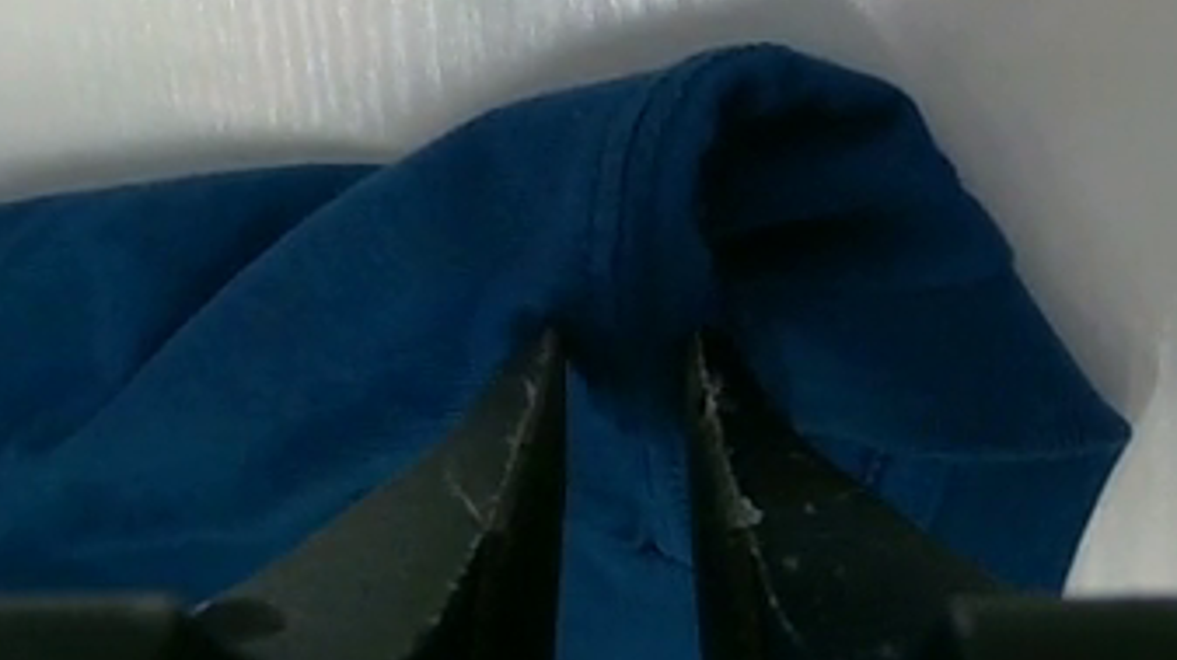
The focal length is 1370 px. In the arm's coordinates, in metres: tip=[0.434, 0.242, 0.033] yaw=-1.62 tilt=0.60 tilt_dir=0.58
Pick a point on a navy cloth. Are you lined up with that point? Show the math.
Navy cloth: at (120, 389)
Spot straight below the gripper: (649, 318)
Gap right in the image ~ -0.083 m
Gap up in the image ~ -0.029 m
Image right, in the arm's axes = (cos(yaw), sin(yaw)) = (cos(-1.62), sin(-1.62)) = (-0.049, -0.999)
Image up, in the arm's axes = (-sin(yaw), cos(yaw)) = (0.999, -0.049)
Move = gap right * image right + gap up * image up = -0.083 * (-0.049, -0.999) + (-0.029) * (0.999, -0.049) = (-0.025, 0.084) m
Target = tip + move = (0.434, 0.242) + (-0.025, 0.084) = (0.409, 0.326) m
Distance to move = sqrt((-0.025)**2 + 0.084**2) = 0.088 m
Lined up (within 0.02 m)? 0.088 >= 0.02, so no
